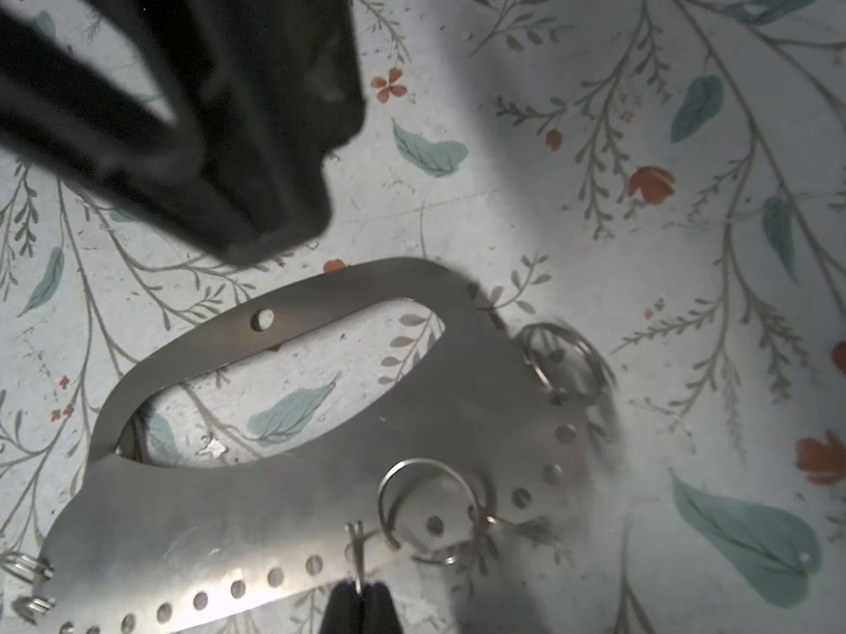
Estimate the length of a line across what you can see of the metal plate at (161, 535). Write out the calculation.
Physical size ≈ 14.6 cm
Edge pixels: (59, 514), (526, 364)
Size in pixels = √((526 - 59)² + (514 - 364)²) = 490 px
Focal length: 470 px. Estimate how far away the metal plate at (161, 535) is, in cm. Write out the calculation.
Depth = focal length × physical size / size in pixels = 470 × 14.6 / 490 = 14.0 cm
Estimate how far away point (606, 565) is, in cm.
11.8
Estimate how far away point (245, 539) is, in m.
0.129
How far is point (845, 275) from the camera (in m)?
0.121
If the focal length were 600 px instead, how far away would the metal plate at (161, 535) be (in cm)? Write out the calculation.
Depth = focal length × physical size / size in pixels = 600 × 14.6 / 490 = 17.9 cm
